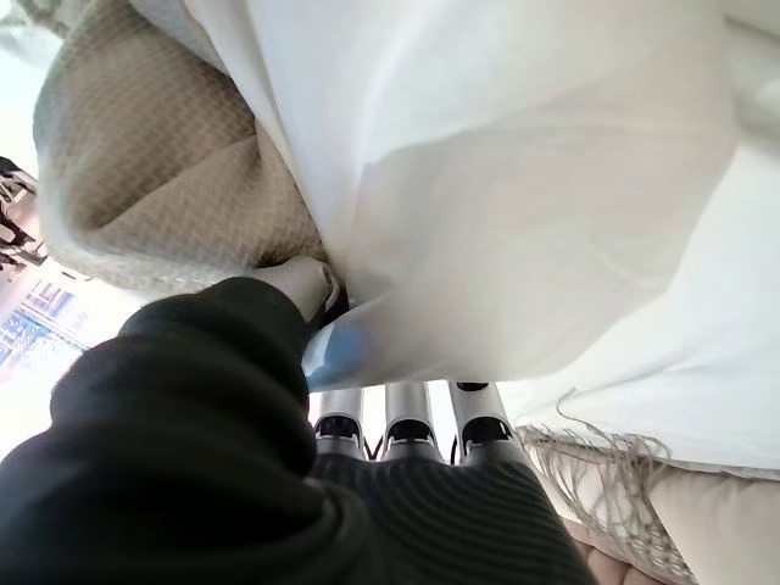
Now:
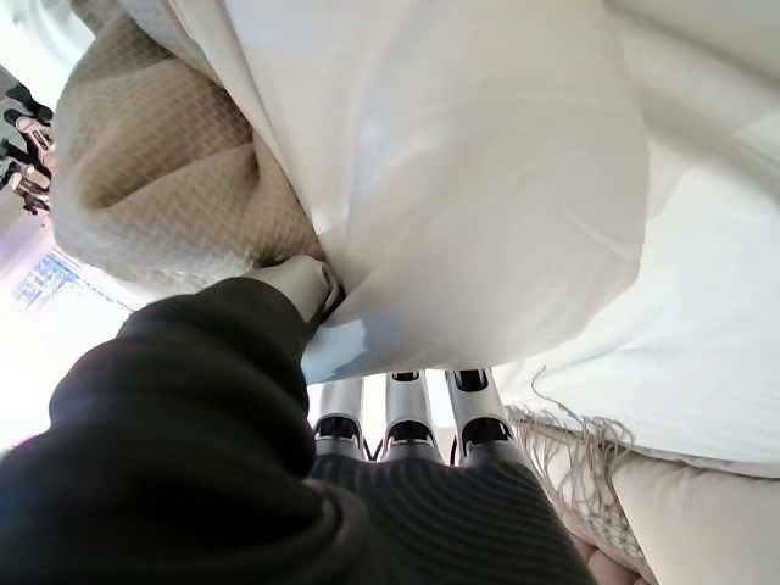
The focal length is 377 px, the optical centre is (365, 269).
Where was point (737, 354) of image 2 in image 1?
out of view
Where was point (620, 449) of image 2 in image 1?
[656, 464]
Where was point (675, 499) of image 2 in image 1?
[726, 513]
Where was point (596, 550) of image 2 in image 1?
[630, 568]
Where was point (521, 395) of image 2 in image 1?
[541, 416]
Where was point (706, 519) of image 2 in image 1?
[763, 535]
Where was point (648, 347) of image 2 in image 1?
[706, 363]
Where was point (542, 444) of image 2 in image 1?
[568, 465]
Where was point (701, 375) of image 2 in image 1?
[766, 389]
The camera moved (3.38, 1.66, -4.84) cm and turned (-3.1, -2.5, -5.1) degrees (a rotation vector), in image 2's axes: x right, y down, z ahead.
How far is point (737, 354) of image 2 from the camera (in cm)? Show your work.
Match in image 1: out of view, so can't triangulate
Depth by eye ≈ 34.3 cm
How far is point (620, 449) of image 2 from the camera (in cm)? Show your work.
Match in image 1: (656, 464)
Lens distortion: too large to triangulate
Depth by eye ≈ 78.2 cm
